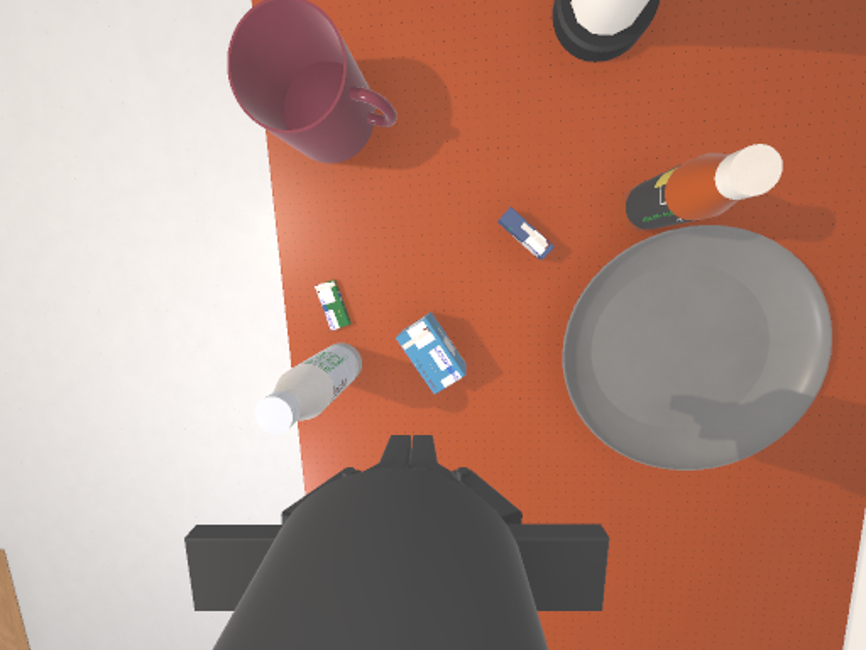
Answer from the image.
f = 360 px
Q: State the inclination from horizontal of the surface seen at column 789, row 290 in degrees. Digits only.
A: 30
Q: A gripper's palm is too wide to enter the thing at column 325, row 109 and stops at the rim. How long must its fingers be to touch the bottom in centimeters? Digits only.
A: 9
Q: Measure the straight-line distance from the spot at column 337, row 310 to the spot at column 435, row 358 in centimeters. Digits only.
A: 13
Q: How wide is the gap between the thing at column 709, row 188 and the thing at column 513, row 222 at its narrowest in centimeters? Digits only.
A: 8
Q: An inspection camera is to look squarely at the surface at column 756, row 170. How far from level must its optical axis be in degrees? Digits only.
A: 90
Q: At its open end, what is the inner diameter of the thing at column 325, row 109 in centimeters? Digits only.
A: 9
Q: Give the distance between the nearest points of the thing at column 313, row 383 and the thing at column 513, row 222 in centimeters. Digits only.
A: 21
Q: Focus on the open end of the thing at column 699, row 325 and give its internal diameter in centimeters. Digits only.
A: 24
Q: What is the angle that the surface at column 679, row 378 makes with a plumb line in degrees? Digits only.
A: 90
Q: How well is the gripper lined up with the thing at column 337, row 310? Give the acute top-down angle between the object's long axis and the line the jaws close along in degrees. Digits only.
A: 72
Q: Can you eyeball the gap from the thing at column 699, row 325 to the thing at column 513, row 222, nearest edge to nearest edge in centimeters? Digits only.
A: 5
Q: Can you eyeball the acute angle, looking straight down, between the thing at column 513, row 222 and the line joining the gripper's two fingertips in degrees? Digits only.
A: 41
